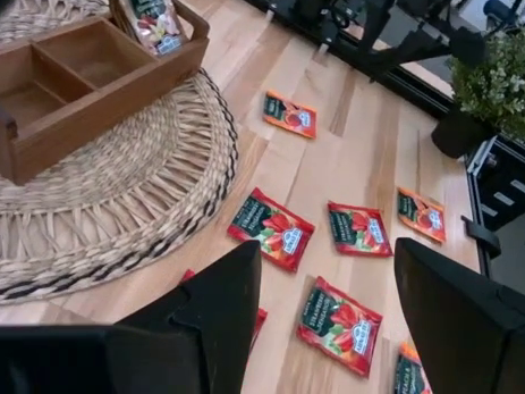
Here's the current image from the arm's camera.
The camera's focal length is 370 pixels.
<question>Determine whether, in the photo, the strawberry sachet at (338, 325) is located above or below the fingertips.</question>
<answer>Below</answer>
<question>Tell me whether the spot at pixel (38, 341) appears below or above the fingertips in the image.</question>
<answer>Below</answer>
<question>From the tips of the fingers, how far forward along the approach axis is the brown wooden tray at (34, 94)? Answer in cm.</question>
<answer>22.8 cm</answer>
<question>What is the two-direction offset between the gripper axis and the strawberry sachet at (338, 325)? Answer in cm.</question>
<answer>2.7 cm to the right / 16.9 cm down</answer>
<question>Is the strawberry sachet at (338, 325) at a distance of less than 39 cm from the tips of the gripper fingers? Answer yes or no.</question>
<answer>Yes</answer>
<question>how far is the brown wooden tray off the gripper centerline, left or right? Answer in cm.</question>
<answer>23.8 cm to the left</answer>
